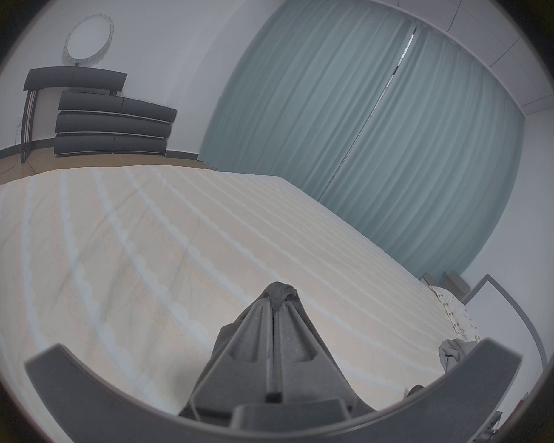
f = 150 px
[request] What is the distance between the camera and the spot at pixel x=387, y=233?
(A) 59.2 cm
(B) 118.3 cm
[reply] B
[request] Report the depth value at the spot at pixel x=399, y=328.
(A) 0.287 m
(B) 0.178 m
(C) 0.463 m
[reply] A
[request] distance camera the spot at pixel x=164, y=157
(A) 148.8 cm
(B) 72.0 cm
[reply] A
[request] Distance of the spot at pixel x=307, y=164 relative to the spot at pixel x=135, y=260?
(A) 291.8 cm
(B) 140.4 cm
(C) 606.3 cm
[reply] B
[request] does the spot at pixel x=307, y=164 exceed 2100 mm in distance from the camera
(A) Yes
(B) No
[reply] B
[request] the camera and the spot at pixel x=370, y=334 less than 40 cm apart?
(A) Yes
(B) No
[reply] A
